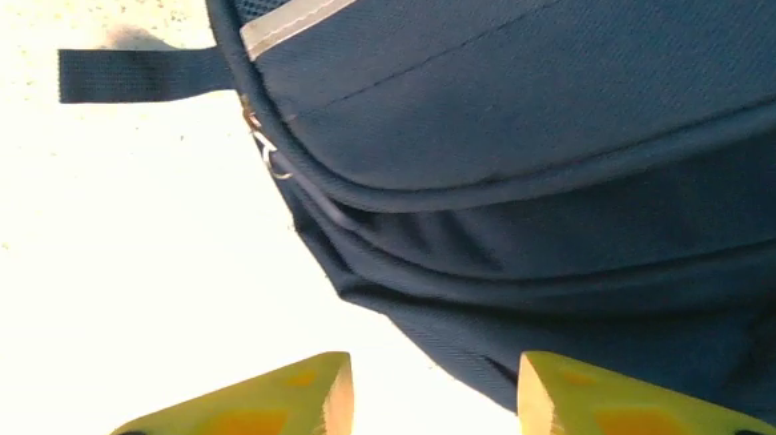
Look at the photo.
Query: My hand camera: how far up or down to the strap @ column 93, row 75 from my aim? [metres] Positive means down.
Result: -0.007
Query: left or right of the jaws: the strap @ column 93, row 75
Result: left
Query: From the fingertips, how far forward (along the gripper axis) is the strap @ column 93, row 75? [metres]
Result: 0.182
